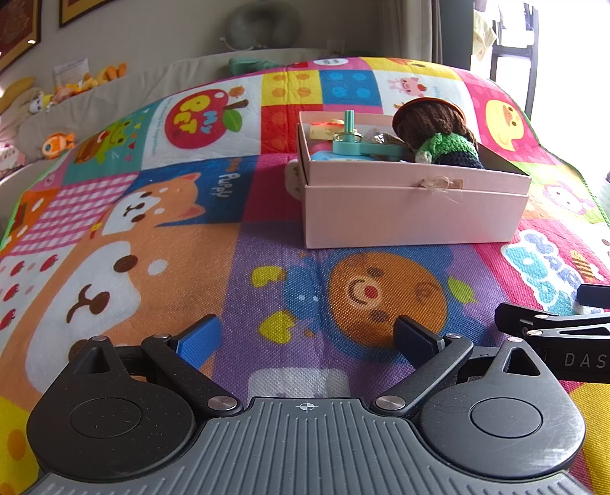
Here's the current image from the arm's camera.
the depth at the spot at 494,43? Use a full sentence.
Looking through the camera, the spot at 494,43 is about 77.0 in away.
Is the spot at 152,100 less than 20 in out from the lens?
no
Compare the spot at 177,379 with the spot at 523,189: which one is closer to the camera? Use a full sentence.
Between the spot at 177,379 and the spot at 523,189, the lens is nearest to the spot at 177,379.
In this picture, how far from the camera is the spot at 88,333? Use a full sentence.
The spot at 88,333 lies at roughly 5.7 in from the camera.
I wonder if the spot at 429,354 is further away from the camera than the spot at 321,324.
no
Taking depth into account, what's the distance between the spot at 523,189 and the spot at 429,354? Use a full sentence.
Taking depth into account, the spot at 523,189 and the spot at 429,354 are 7.6 in apart.
